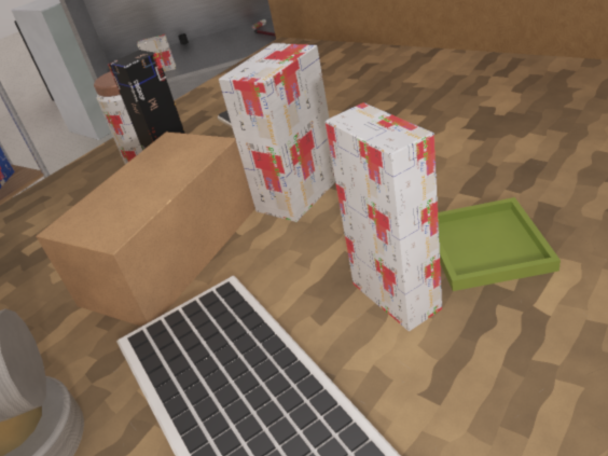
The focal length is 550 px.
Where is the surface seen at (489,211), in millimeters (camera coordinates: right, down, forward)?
(198, -17, 592)

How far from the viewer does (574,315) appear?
0.471 meters

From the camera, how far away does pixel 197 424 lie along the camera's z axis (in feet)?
1.424

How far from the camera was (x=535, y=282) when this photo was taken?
1.666ft

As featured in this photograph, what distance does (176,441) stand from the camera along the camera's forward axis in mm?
426

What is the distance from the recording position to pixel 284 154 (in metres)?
0.598

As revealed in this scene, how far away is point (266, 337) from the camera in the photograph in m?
0.491

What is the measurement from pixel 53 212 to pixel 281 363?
1.547 feet

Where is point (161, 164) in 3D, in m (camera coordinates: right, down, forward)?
(-0.159, -0.070, 0.611)

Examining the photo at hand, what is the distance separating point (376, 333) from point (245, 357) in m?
0.118

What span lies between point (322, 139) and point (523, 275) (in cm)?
27.3

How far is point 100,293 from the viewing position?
55.1cm

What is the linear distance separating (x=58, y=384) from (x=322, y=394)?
0.225 meters

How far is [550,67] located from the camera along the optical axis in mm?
848

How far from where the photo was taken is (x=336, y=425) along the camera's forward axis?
1.344 feet

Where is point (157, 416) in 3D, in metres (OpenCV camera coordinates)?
(-0.118, 0.153, 0.448)
